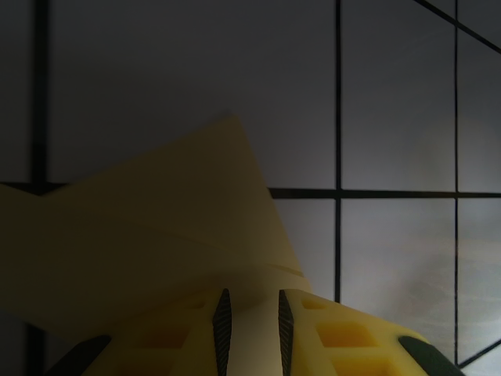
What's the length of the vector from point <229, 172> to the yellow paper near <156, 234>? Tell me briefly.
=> About 3 centimeters, straight-line.
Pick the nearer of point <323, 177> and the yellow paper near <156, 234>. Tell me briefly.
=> Closer: the yellow paper near <156, 234>
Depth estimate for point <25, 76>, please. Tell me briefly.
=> Close to 7 centimeters.
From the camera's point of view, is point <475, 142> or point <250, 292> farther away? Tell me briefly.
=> Point <475, 142>, it's more distant.
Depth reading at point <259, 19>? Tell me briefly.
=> The camera is 10 centimeters from point <259, 19>.
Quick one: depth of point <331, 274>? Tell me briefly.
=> It's 12 centimeters away.
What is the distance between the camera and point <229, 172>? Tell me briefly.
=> The depth is 10 centimeters.
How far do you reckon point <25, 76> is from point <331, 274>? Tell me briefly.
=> I'd say 11 centimeters.
